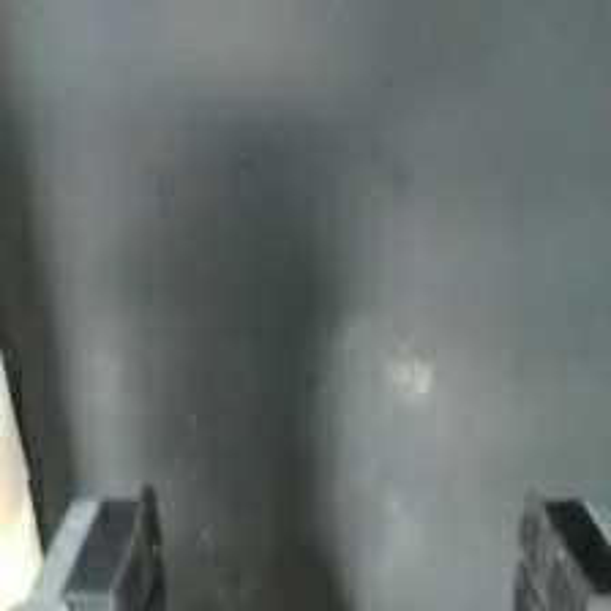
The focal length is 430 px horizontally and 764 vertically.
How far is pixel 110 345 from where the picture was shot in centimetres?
13.2

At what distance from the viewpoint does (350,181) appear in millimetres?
124

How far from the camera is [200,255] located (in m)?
0.127

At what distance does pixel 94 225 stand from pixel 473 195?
110 millimetres

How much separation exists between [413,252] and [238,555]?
0.086 meters

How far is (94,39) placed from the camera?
111mm

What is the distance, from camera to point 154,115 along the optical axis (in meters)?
0.117

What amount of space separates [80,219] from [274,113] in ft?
0.188

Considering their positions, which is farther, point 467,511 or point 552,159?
point 467,511

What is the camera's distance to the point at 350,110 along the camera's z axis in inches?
4.70

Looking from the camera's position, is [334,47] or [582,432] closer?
[334,47]

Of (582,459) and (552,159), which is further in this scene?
(582,459)

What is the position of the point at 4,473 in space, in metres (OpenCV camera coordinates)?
(-0.092, 0.029, 0.130)

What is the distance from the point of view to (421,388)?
0.469ft

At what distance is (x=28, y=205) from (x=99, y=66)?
0.103 feet

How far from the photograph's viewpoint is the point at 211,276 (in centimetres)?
12.9

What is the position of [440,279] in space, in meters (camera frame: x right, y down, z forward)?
(0.041, -0.004, 0.134)

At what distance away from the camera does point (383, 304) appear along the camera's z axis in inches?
5.29

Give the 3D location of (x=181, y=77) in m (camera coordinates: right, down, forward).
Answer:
(-0.034, -0.033, 0.115)

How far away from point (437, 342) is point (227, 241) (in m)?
0.069

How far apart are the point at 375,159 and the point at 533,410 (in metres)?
0.076
